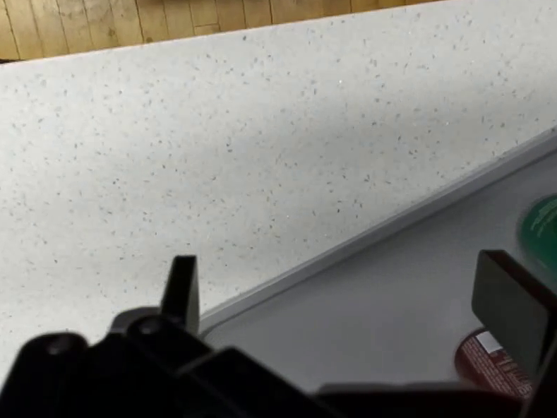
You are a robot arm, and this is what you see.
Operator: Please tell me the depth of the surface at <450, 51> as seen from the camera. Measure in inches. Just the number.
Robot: 13.7
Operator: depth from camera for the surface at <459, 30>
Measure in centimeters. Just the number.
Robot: 34.3
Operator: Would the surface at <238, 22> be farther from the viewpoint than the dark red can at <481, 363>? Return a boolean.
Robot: True
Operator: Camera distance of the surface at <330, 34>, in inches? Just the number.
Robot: 13.4
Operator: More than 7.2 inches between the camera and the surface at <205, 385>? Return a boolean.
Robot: False
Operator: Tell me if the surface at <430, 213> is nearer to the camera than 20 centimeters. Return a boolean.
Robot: False
